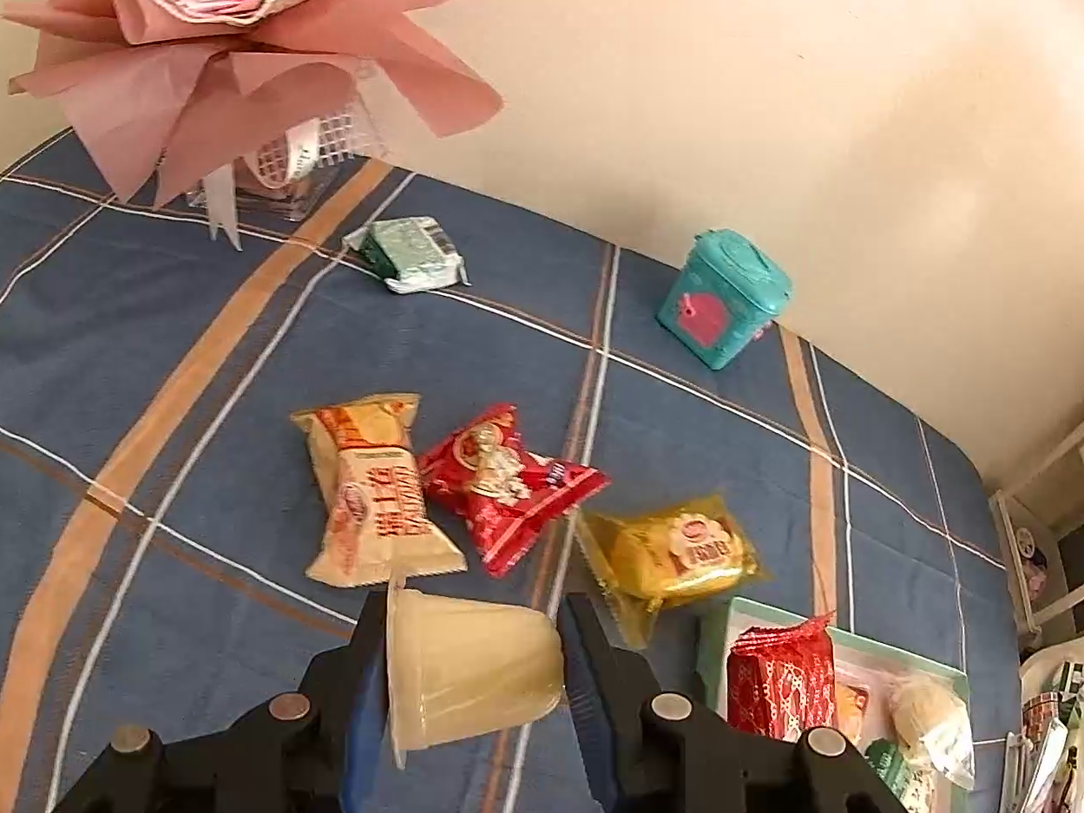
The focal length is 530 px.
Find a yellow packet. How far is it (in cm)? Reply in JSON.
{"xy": [680, 554], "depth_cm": 23.9}
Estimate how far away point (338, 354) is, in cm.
30.4
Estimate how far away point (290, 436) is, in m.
0.270
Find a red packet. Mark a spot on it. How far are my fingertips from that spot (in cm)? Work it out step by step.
Where the fingertips would meet: pixel (472, 610), depth ≈ 13.1 cm
Red packet: pixel (507, 491), depth ≈ 24.5 cm
Ahead = object depth − fingertip depth = 24.5 − 13.1 = 11.4 cm
Right of the fingertips ≈ 1.6 cm
Down from the fingertips ≈ -2.6 cm
Distance = √(ahead² + right² + down²) = √(11.4² + 1.6² + (-2.6)²) = 11.8 cm
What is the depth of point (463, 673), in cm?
10.3
